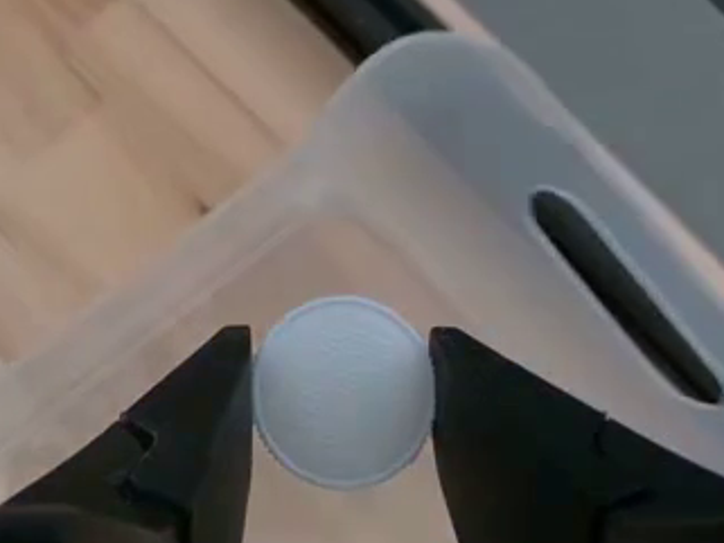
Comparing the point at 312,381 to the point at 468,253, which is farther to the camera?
the point at 468,253

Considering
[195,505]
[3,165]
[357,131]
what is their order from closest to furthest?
[195,505]
[3,165]
[357,131]

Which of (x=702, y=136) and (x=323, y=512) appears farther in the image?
(x=702, y=136)

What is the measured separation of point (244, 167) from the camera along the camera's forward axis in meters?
0.207

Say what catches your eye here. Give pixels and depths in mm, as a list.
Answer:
- round white cap [343, 390]: 99 mm

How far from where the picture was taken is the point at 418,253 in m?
0.216

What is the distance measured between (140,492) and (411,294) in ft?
0.516

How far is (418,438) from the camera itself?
10.2 centimetres

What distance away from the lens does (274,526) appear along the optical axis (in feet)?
0.636

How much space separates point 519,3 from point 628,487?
1166mm

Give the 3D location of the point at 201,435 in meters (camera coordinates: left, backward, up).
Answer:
(0.016, -0.071, -0.016)

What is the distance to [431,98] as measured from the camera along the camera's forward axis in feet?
0.496

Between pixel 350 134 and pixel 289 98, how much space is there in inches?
0.82

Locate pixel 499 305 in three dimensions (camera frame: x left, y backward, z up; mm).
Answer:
(-39, -219, -9)

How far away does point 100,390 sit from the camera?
188 mm

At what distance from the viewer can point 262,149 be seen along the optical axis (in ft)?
0.686

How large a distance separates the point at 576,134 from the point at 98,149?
0.127 meters

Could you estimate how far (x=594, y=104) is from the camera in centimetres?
112.9
